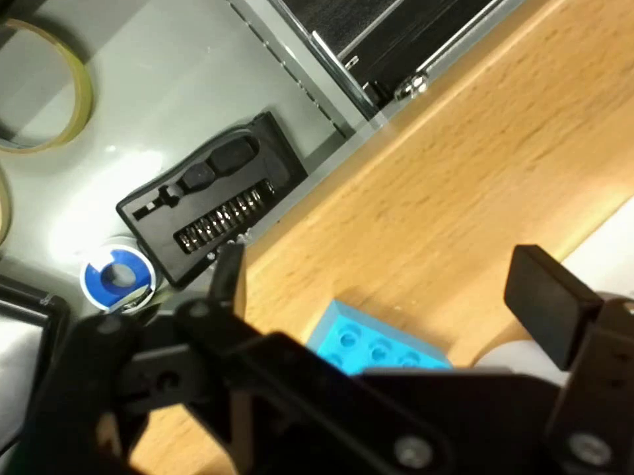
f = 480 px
**Can you tell how much farther the camera is from the surface at (11, 291) than from the surface at (397, 258) (cm)? Use a full sentence.**
The camera's distance to the surface at (11, 291) is greater than its distance to the surface at (397, 258) by 10.9 centimetres.

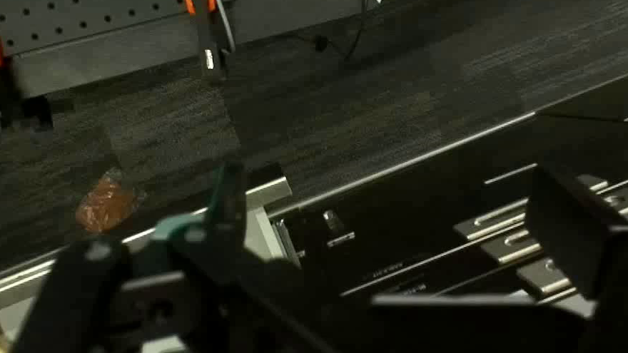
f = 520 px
**Can you tell how much farther the camera is from the surface at (36, 248) than from the surface at (497, 175) (cm)? Use a full sentence.**
The camera's distance to the surface at (36, 248) is greater than its distance to the surface at (497, 175) by 40.3 centimetres.

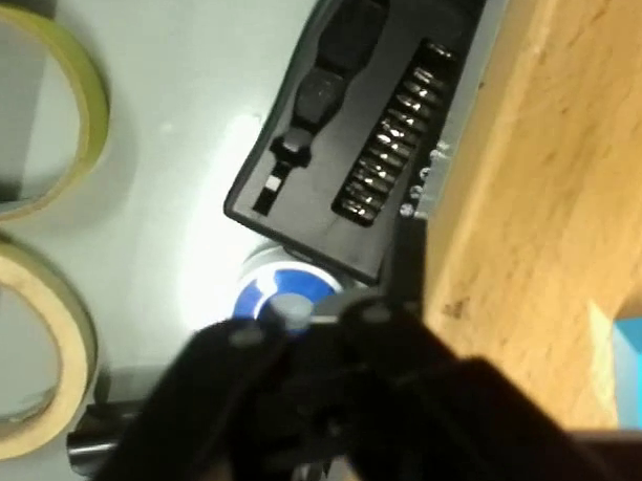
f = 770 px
**Can you tell how much farther the camera is from the surface at (233, 51) than from the surface at (348, 326) (cm)? Use a full sentence.**
The camera's distance to the surface at (233, 51) is greater than its distance to the surface at (348, 326) by 20.4 centimetres.

